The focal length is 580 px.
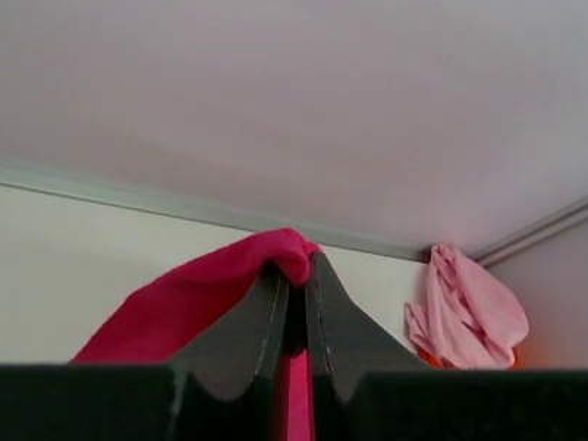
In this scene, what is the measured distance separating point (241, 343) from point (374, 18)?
479 millimetres

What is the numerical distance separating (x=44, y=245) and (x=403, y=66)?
42.9 cm

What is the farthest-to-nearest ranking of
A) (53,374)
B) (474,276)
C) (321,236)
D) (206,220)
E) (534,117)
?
(474,276) → (321,236) → (206,220) → (534,117) → (53,374)

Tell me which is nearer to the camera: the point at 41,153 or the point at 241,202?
the point at 41,153

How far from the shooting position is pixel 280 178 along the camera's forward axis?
2.438 ft

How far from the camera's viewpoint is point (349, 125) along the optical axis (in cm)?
65.8

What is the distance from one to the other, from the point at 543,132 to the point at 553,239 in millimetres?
326

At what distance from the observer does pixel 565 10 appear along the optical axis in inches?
21.07

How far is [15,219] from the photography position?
626 mm

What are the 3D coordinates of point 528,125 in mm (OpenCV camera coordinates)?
(294, -119, 709)

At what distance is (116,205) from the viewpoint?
0.706m

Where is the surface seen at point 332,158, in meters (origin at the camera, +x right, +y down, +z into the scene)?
(0.048, -0.077, 0.718)

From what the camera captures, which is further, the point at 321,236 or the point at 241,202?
the point at 321,236

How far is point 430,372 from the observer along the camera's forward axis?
3.4 cm

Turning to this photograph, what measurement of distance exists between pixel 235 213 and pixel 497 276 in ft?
1.800

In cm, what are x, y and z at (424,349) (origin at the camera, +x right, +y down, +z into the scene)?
(19.9, 19.6, 88.4)

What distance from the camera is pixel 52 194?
66.4 centimetres

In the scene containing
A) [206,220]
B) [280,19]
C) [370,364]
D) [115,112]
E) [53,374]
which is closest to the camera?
[53,374]

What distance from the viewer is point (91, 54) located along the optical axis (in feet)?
1.677

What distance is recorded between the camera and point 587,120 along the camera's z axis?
71.7 cm

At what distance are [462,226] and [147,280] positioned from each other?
537 mm

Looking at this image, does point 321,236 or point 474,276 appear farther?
point 474,276
